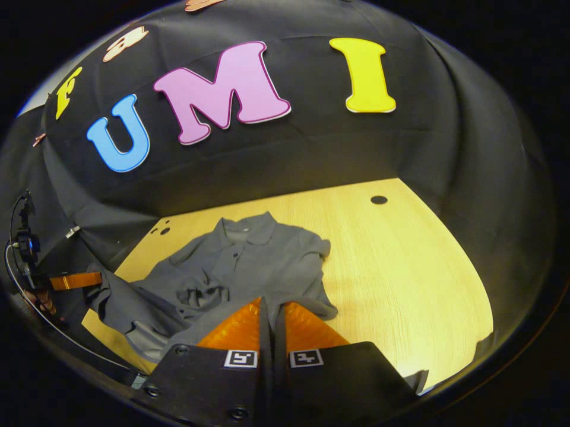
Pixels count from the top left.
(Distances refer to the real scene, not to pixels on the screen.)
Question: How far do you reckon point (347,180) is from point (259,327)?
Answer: about 64.4 cm

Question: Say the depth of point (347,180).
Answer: about 65.5 cm

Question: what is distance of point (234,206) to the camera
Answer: about 74.2 cm

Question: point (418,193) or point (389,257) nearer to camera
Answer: point (389,257)

